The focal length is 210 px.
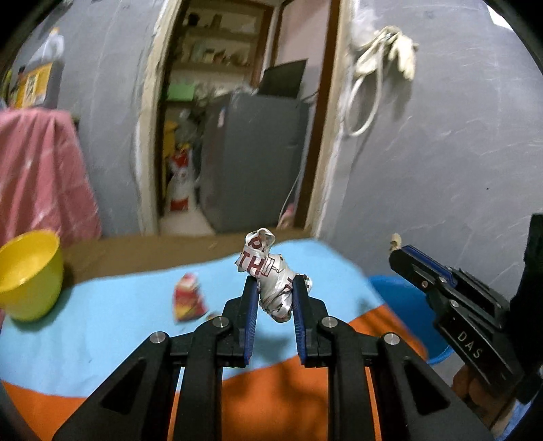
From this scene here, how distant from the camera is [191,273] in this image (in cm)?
23.3

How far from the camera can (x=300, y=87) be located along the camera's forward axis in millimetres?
1002

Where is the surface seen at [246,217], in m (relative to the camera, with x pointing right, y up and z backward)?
(-0.155, 0.069, -1.229)

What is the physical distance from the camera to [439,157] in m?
0.497

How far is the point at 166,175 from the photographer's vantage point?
4.519 ft

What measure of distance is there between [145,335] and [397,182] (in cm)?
83.8

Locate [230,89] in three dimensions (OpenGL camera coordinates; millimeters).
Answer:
(-396, 1288, -1586)

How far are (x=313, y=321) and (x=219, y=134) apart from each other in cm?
111.0

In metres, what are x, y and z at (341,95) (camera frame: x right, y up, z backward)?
(0.284, 0.550, -0.696)

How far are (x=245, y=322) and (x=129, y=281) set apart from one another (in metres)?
0.199

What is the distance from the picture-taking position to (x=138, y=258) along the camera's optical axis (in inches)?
9.23

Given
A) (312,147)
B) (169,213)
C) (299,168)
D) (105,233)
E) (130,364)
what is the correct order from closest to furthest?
(130,364)
(105,233)
(312,147)
(299,168)
(169,213)

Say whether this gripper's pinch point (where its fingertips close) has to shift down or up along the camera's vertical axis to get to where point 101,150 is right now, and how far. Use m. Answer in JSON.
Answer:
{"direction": "up", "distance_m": 0.265}

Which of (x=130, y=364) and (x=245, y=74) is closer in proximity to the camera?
(x=130, y=364)

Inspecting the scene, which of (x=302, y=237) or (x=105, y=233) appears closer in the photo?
(x=302, y=237)

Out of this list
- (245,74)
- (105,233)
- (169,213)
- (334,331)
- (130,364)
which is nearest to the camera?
(130,364)

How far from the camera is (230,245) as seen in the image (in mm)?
290

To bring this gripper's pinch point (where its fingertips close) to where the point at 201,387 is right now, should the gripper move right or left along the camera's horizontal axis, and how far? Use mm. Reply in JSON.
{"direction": "left", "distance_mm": 21}

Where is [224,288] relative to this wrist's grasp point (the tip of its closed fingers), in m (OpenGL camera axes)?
(-0.056, -0.034, -0.098)

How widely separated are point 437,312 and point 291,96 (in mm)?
1265

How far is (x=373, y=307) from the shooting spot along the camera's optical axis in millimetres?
206

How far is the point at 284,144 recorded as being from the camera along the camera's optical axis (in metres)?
1.103

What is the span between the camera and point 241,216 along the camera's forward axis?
1.215 metres

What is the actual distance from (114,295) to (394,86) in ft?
3.290

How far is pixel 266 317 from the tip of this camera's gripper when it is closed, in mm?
95

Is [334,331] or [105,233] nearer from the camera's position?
[334,331]

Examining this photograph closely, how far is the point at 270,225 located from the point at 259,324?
113.2 centimetres
